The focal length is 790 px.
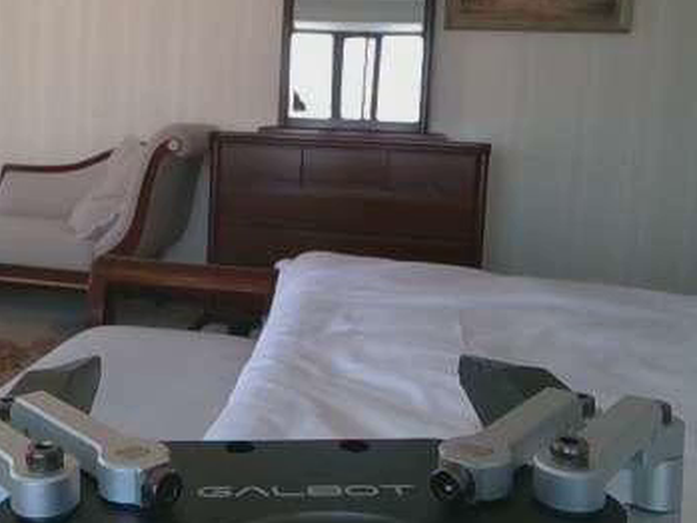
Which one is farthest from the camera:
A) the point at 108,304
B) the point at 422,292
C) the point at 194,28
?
the point at 194,28

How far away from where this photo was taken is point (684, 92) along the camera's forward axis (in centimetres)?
360.0

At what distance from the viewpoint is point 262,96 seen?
145.11 inches

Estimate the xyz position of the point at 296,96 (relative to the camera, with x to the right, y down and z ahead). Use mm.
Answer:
(-245, -774, 3643)

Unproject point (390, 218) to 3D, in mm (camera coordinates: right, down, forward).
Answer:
(164, -181, 3285)

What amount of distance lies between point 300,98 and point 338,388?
278.3 centimetres

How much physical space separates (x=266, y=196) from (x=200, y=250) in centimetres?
56.9

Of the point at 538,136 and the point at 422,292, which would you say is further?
the point at 538,136

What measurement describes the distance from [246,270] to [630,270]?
7.925ft

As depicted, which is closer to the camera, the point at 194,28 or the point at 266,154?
the point at 266,154

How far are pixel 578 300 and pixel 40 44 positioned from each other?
3.109m

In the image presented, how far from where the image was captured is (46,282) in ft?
10.588

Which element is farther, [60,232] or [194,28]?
[194,28]

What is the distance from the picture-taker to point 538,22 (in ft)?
11.701

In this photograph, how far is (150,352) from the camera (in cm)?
162.1

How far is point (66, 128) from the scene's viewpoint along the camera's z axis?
375.0 centimetres

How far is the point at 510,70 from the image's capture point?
11.866 feet

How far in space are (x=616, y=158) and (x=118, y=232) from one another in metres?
2.210

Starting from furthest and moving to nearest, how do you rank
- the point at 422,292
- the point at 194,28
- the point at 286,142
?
1. the point at 194,28
2. the point at 286,142
3. the point at 422,292

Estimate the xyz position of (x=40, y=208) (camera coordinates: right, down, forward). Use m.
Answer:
(-1.504, -0.255, 3.686)

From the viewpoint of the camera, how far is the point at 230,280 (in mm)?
1830

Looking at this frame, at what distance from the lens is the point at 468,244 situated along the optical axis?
329.3 cm

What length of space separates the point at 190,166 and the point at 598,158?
1819mm
